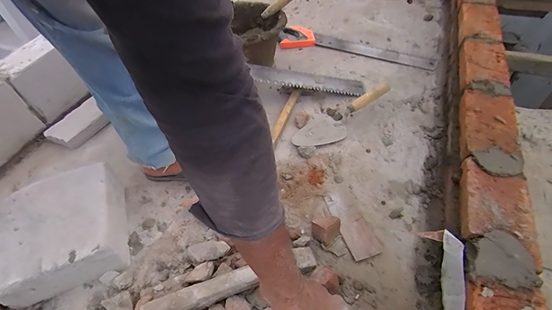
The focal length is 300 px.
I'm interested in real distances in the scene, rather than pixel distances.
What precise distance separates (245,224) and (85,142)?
714mm

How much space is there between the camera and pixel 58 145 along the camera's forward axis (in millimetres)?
821

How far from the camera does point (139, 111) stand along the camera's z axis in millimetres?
577

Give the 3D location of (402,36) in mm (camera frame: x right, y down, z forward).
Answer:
(433, -407, 1039)

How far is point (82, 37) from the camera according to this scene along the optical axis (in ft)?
1.55

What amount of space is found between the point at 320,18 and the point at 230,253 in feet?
3.11

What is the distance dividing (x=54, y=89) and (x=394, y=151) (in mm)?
920

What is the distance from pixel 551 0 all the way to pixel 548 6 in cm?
5.7

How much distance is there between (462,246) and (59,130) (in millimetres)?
937

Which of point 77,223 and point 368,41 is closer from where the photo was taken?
point 77,223

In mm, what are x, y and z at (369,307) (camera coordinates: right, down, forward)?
(158, 260, 515)

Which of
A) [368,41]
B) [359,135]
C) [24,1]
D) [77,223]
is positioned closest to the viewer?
[24,1]

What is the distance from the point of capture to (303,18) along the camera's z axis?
120.6 cm

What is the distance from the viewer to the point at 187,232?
24.55 inches

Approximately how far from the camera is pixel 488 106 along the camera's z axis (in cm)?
60.6

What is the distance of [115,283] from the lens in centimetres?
55.2

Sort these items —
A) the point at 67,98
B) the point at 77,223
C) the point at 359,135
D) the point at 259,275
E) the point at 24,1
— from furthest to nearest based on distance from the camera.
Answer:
the point at 67,98, the point at 359,135, the point at 77,223, the point at 24,1, the point at 259,275

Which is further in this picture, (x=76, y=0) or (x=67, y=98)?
(x=67, y=98)

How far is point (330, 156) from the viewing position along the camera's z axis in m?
0.73

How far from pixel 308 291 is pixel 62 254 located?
414 mm

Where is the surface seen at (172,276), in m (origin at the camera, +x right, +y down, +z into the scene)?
(-0.190, 0.225, 0.559)

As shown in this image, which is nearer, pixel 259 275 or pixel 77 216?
pixel 259 275

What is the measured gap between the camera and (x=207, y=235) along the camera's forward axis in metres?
0.61
